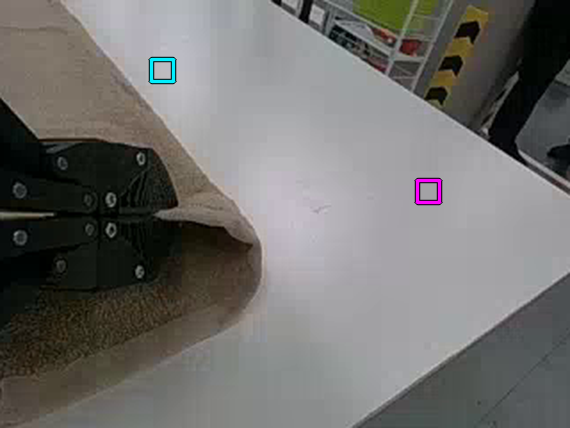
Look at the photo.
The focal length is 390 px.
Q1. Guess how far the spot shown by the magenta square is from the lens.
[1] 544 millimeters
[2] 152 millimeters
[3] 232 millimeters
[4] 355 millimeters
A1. 4

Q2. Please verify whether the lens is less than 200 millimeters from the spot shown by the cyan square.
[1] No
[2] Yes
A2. 1

